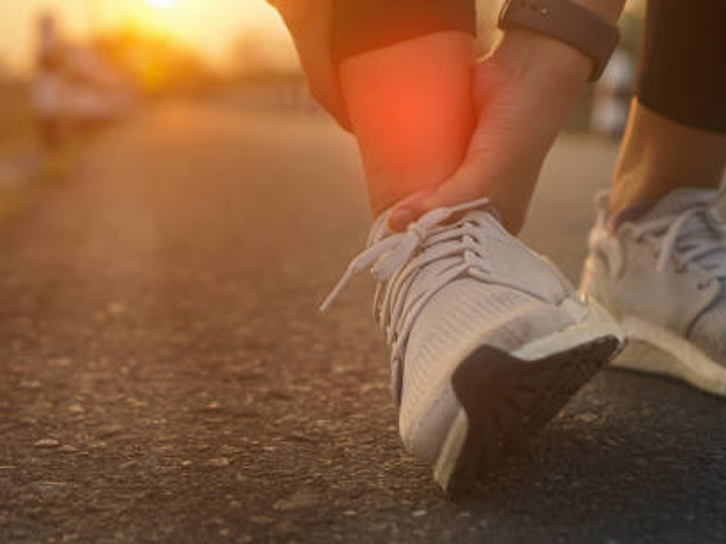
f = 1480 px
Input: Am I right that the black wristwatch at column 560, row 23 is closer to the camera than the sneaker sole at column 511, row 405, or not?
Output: no
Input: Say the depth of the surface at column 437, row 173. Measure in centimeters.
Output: That's 81.3 cm.
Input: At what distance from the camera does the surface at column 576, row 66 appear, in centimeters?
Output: Maybe 82.3 cm.
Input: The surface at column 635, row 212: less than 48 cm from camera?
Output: no
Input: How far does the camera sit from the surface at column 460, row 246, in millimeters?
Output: Maybe 782 mm.
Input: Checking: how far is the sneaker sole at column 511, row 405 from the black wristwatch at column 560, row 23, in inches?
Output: I'd say 9.0 in.
